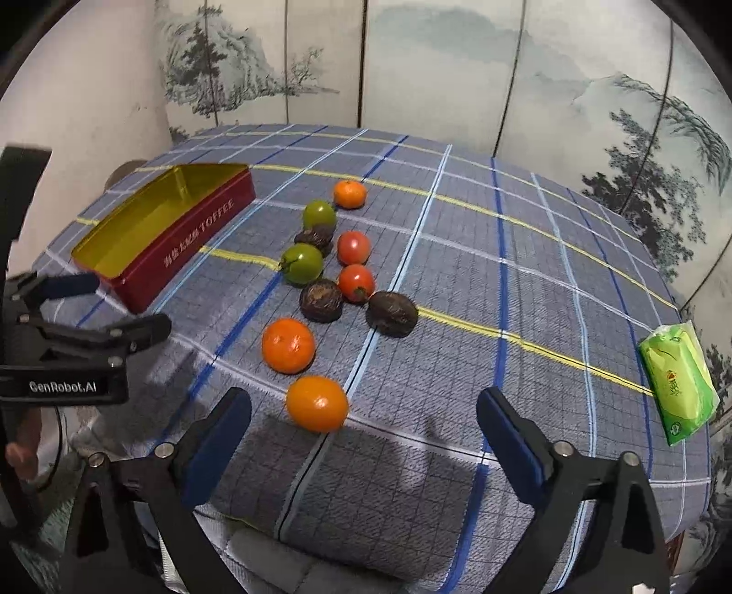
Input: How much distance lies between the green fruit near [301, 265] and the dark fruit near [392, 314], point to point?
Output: 87 mm.
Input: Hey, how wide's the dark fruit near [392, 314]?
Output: 38 mm.
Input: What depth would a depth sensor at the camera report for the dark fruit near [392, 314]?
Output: 198 mm.
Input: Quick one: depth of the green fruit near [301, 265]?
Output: 225 mm.
